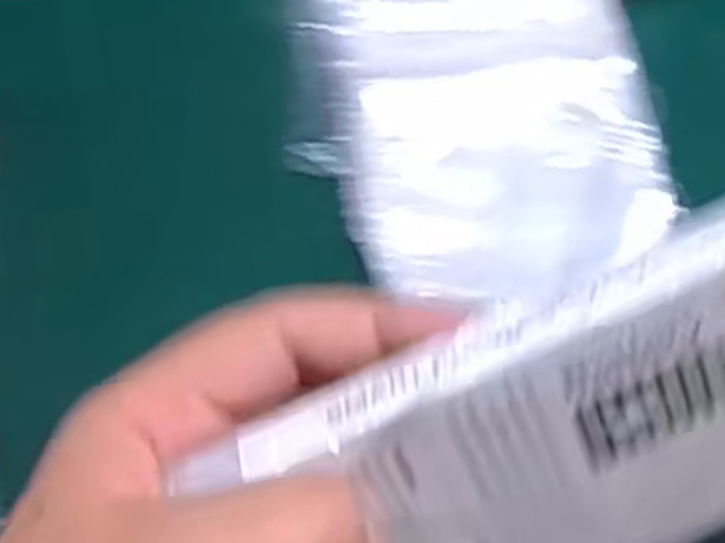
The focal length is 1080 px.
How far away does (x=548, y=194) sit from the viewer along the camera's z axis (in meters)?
0.391

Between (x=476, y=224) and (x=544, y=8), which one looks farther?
(x=544, y=8)

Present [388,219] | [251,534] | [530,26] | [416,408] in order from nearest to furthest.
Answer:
1. [251,534]
2. [416,408]
3. [388,219]
4. [530,26]

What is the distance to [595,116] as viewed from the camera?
0.402 m

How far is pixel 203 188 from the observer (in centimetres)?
40.1

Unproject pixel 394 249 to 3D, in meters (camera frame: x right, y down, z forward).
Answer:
(0.011, -0.008, 0.378)

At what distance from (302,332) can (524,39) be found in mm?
236

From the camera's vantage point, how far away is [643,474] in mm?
237

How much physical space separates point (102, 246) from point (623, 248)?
18.4 cm

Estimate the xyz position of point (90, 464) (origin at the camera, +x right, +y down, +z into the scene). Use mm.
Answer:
(-50, 35, 210)

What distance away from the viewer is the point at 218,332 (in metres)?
0.226

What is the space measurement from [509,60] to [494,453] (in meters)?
0.227

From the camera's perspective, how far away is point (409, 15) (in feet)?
1.412

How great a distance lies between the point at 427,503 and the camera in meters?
0.227

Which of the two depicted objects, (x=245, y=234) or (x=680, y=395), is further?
(x=245, y=234)

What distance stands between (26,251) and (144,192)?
44mm

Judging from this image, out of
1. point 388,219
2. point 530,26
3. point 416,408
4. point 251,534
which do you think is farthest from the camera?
point 530,26

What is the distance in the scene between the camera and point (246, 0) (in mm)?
434

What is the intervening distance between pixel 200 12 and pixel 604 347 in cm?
27.0

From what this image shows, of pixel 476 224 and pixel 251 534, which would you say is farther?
pixel 476 224

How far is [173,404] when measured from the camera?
0.722 ft

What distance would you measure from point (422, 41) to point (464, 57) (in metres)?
0.019

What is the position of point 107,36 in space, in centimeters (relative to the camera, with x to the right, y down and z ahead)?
(-9.7, -9.0, 41.9)
